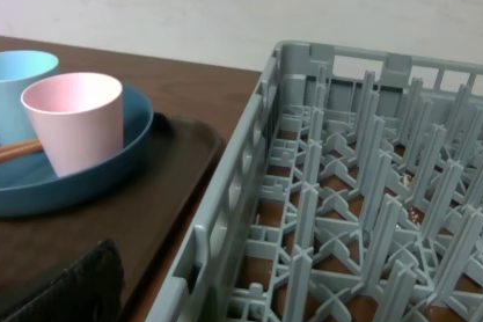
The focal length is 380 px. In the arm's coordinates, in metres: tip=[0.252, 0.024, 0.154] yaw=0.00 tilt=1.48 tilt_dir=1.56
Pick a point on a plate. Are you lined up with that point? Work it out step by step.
Plate: at (16, 188)
Where the gripper would land if lowered vertically: below the image
Error right in the image ~ -0.195 m
Error up in the image ~ 0.146 m
Image right, in the arm's axes = (cos(yaw), sin(yaw)) = (cos(0.00), sin(0.00)) = (1.000, 0.000)
Image up, in the arm's axes = (-sin(yaw), cos(yaw)) = (0.000, 1.000)
Move = error right * image right + error up * image up = -0.195 * (1.000, 0.000) + 0.146 * (0.000, 1.000) = (-0.195, 0.146) m
New position = tip + move = (0.252, 0.024) + (-0.195, 0.146) = (0.057, 0.170) m
Length of the move = sqrt((-0.195)**2 + 0.146**2) = 0.244 m
Lined up (within 0.02 m)? 0.244 >= 0.02, so no
